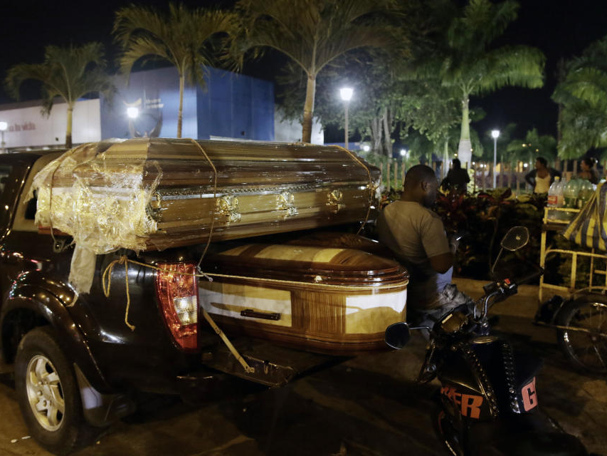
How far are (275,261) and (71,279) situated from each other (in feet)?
4.03

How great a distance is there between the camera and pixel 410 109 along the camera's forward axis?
97.9ft

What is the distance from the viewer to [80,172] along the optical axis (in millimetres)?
3049

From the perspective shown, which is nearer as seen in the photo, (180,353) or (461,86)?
(180,353)

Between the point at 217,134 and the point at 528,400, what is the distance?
21985 mm

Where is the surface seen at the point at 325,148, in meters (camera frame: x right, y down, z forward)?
(0.18, -0.64, 4.27)

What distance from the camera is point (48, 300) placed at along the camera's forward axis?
10.8 feet

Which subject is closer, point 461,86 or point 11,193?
point 11,193

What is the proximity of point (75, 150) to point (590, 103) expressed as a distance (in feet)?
86.3

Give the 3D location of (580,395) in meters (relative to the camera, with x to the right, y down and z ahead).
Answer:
(2.21, 1.33, 4.26)

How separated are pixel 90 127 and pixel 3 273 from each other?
999 inches

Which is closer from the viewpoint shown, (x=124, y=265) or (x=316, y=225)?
(x=124, y=265)

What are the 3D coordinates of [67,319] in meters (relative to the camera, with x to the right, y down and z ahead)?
(-1.40, 0.54, 3.15)

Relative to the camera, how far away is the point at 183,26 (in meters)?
15.0

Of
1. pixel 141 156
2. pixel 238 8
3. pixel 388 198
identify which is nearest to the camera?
pixel 141 156

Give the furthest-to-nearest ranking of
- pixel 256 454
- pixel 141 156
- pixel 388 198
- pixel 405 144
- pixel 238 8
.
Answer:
pixel 405 144 → pixel 238 8 → pixel 388 198 → pixel 256 454 → pixel 141 156

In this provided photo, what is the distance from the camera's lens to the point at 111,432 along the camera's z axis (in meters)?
3.76

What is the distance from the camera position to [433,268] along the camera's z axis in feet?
11.7

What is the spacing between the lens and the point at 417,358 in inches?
200

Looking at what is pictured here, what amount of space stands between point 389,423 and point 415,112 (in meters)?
27.9

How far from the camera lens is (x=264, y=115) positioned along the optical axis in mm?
26330

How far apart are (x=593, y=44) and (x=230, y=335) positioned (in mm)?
30658

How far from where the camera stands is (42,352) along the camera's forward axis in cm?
340
